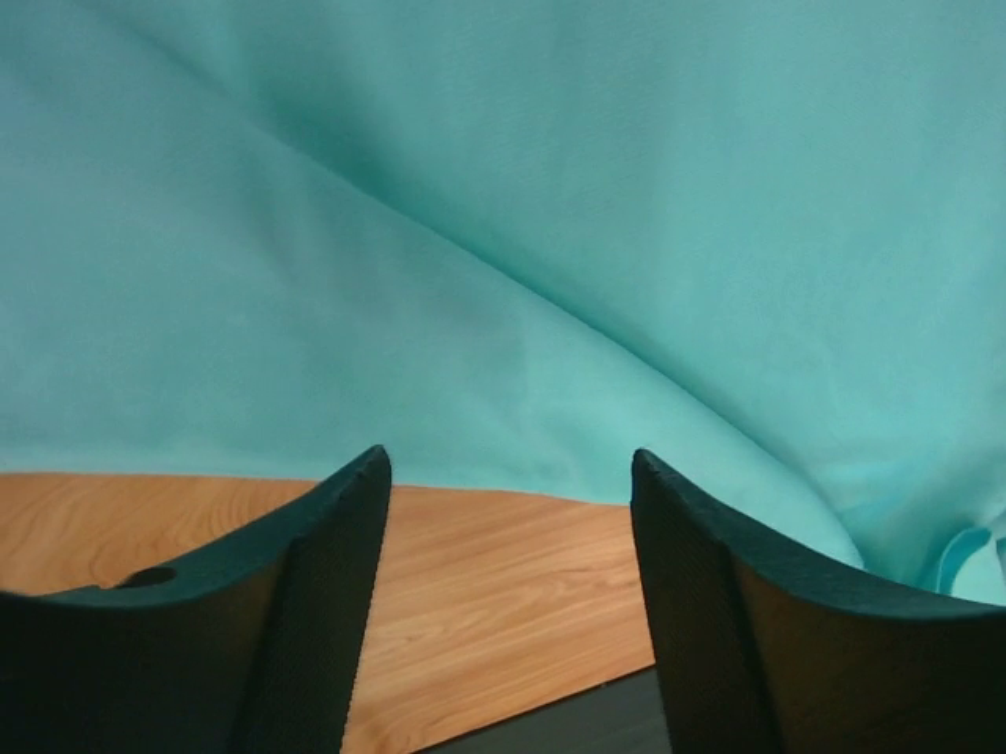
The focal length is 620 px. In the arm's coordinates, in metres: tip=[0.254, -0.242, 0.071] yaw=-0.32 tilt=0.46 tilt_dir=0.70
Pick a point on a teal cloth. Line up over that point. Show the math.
Teal cloth: pixel (511, 242)
Where the gripper would land: (463, 360)
Offset right in the picture: about 0.016 m
Offset up in the picture: about 0.039 m
Picture right, in the arm's axes = (cos(yaw), sin(yaw)) = (cos(-0.32), sin(-0.32)) = (0.949, -0.315)
Picture up, in the arm's axes = (-sin(yaw), cos(yaw)) = (0.315, 0.949)
Move = offset right * picture right + offset up * picture up = 0.016 * (0.949, -0.315) + 0.039 * (0.315, 0.949) = (0.027, 0.032) m
New position = tip + move = (0.254, -0.242) + (0.027, 0.032) = (0.281, -0.210) m
Length of the move = sqrt(0.027^2 + 0.032^2) = 0.042 m
Lined up before the move (within 0.02 m)? 0.042 >= 0.02, so no
